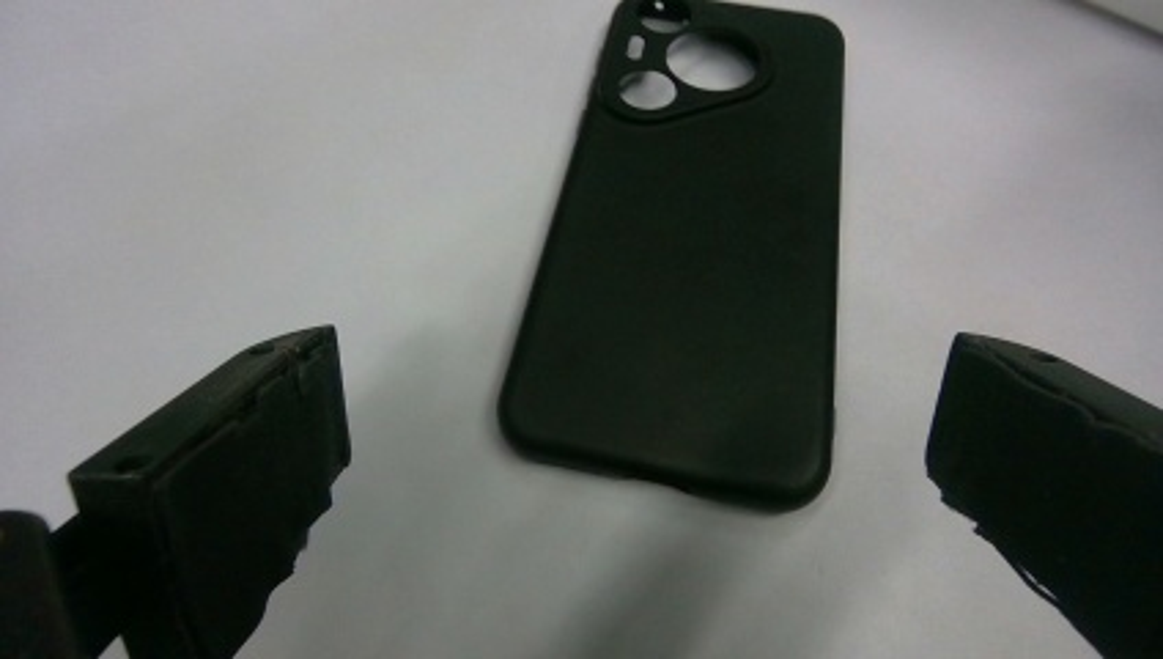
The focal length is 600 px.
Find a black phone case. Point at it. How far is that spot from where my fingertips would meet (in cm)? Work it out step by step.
Where the fingertips would meet: pixel (635, 364), depth ≈ 11.2 cm
Black phone case: pixel (667, 391), depth ≈ 13.7 cm
Ahead = object depth - fingertip depth = 13.7 - 11.2 = 2.5 cm
Right of the fingertips ≈ 1.0 cm
Down from the fingertips ≈ 0.8 cm
Total distance = √(ahead² + right² + down²) = √(2.5² + 1.0² + 0.8²) = 2.8 cm
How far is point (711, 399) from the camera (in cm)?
13.7
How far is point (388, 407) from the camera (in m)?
0.146
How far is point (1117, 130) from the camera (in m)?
0.184
